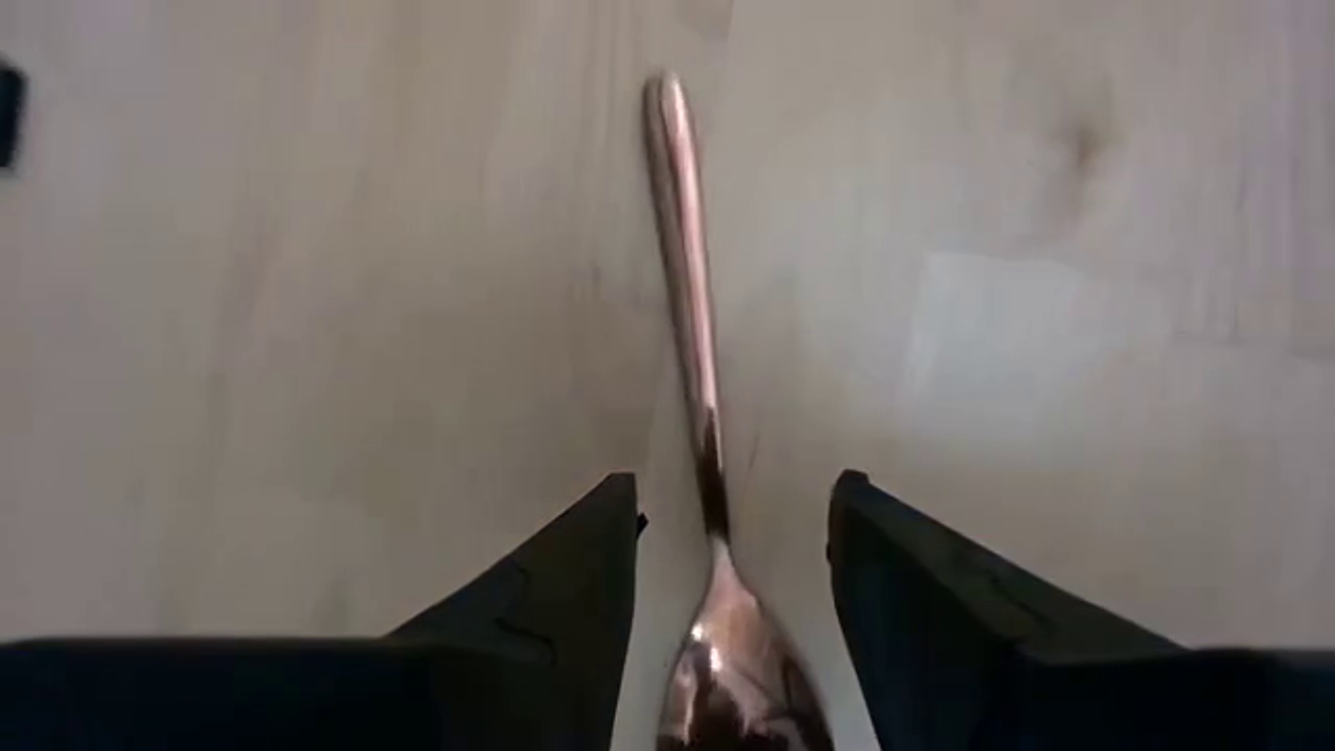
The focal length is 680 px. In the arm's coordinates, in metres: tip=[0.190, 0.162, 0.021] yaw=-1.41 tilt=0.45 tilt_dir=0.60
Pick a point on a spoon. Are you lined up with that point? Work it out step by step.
Spoon: pixel (739, 706)
Going straight down, the gripper lands at: (750, 479)
Gap right in the picture ~ -0.002 m
Gap up in the picture ~ -0.044 m
Picture right, in the arm's axes = (cos(yaw), sin(yaw)) = (cos(-1.41), sin(-1.41)) = (0.160, -0.987)
Picture up, in the arm's axes = (-sin(yaw), cos(yaw)) = (0.987, 0.160)
Move = gap right * picture right + gap up * picture up = -0.002 * (0.160, -0.987) + (-0.044) * (0.987, 0.160) = (-0.044, -0.005) m
New position = tip + move = (0.190, 0.162) + (-0.044, -0.005) = (0.146, 0.157) m
Distance to move = sqrt((-0.044)**2 + (-0.005)**2) = 0.044 m
Lined up (within 0.02 m)? 0.044 >= 0.02, so no
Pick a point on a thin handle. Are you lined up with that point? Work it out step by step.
Thin handle: pixel (670, 134)
Going straight down, the gripper lands at: (750, 479)
Gap right in the picture ~ -0.016 m
Gap up in the picture ~ 0.070 m
Picture right, in the arm's axes = (cos(yaw), sin(yaw)) = (cos(-1.41), sin(-1.41)) = (0.160, -0.987)
Picture up, in the arm's axes = (-sin(yaw), cos(yaw)) = (0.987, 0.160)
Move = gap right * picture right + gap up * picture up = -0.016 * (0.160, -0.987) + 0.070 * (0.987, 0.160) = (0.067, 0.027) m
New position = tip + move = (0.190, 0.162) + (0.067, 0.027) = (0.257, 0.189) m
Distance to move = sqrt(0.067**2 + 0.027**2) = 0.072 m
Lined up (within 0.02 m)? 0.072 >= 0.02, so no
